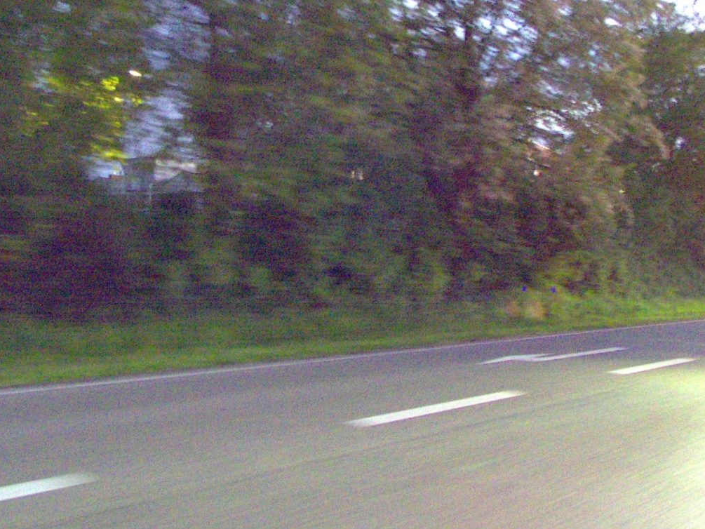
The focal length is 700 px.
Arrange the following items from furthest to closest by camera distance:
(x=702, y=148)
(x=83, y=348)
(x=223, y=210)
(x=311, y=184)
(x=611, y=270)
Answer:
(x=702, y=148)
(x=611, y=270)
(x=311, y=184)
(x=223, y=210)
(x=83, y=348)

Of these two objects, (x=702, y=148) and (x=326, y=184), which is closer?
(x=326, y=184)

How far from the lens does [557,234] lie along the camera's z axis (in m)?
27.2

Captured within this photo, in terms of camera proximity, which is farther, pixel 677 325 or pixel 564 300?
pixel 564 300

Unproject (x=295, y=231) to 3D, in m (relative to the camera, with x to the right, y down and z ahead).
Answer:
(-1.48, -0.82, 17.72)

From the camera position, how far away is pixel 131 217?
14287 mm

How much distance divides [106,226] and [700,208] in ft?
107

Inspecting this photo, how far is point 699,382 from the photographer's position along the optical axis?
1024cm

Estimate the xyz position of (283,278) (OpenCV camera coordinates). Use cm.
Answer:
(-177, 33, 1752)

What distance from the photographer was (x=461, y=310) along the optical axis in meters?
19.2

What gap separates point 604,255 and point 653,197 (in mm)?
9508

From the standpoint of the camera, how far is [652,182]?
113ft

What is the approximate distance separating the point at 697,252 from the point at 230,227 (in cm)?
3325

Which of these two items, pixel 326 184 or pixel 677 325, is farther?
pixel 677 325

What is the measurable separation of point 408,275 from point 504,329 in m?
3.71

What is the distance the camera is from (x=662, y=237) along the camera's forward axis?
119ft

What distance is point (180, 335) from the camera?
40.6 feet

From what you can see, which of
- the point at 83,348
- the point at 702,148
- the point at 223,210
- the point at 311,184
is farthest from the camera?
the point at 702,148

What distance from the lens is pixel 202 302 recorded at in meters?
14.7

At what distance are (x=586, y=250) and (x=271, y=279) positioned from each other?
39.8 ft

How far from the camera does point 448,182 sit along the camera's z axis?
82.6 ft

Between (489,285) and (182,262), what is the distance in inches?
475

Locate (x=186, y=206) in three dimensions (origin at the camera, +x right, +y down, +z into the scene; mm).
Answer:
(-3904, -1306, 16034)
